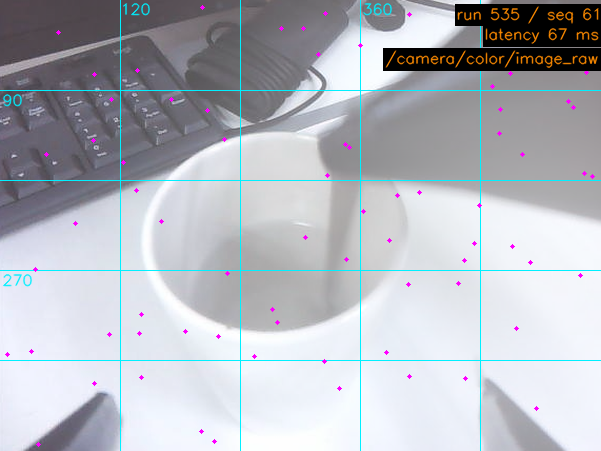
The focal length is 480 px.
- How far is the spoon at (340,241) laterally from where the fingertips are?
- right 8 millimetres
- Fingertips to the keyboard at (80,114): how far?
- 289 millimetres
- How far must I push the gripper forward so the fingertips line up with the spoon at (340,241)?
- 106 millimetres
